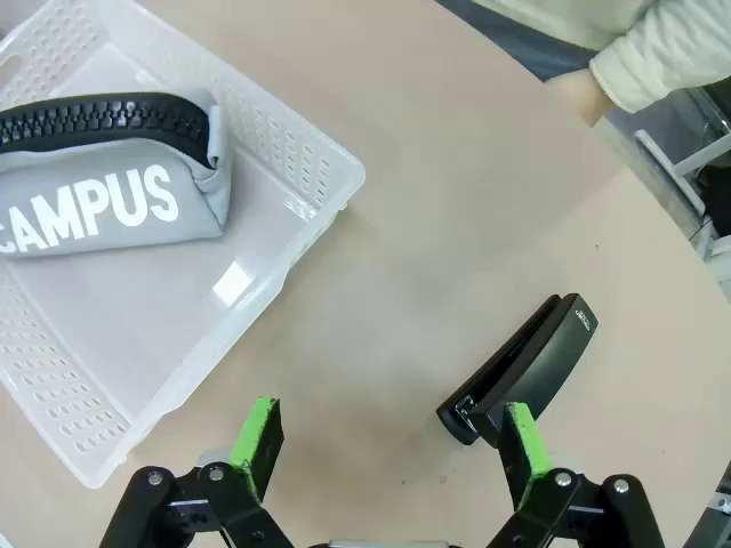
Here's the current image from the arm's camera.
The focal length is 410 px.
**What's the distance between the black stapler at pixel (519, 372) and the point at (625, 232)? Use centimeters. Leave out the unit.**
17.6

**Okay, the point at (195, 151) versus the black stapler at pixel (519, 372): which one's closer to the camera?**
point at (195, 151)

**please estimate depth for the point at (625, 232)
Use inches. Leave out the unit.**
11.6

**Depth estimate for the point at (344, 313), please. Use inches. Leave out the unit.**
10.1

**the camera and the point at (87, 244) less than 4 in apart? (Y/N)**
N

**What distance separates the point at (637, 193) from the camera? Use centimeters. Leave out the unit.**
30.5

